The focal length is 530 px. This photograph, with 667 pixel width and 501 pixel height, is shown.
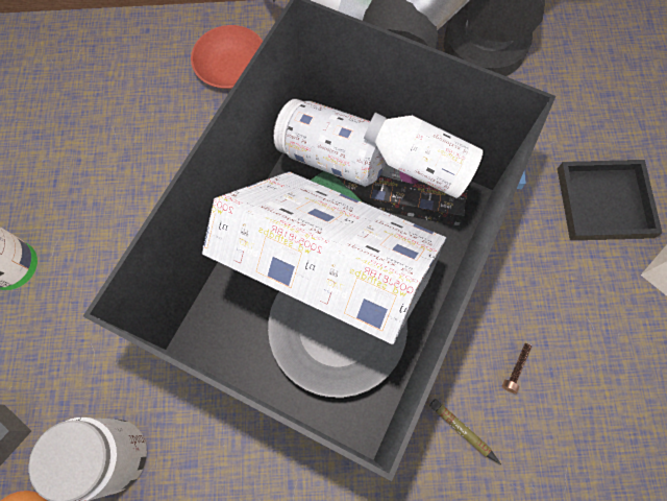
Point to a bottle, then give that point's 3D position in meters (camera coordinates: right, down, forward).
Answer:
[425, 152], at (0.095, -0.100, 0.548)

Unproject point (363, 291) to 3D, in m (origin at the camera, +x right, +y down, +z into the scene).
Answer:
(0.026, 0.036, 0.461)

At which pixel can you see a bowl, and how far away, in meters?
(224, 54), 0.820 meters

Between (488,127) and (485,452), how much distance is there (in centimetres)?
38.1

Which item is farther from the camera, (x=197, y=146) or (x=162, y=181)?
(x=162, y=181)

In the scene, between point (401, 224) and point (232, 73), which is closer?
point (401, 224)

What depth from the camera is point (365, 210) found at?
58.6cm

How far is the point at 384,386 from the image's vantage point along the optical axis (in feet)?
2.157

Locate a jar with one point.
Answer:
[87, 459]

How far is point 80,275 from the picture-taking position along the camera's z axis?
0.713 m

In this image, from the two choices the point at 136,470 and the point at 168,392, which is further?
the point at 168,392

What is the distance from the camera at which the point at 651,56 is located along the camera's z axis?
2.668 feet

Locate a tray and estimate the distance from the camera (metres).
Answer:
(608,200), 0.734 metres

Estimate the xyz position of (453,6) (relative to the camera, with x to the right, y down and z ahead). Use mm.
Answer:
(140, -284, 619)

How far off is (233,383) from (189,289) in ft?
0.424

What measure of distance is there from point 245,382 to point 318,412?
9.8 centimetres

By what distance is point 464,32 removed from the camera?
789 millimetres

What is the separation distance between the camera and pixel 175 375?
66.8cm

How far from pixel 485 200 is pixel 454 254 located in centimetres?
9.1

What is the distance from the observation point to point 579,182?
0.744m

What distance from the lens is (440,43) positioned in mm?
826
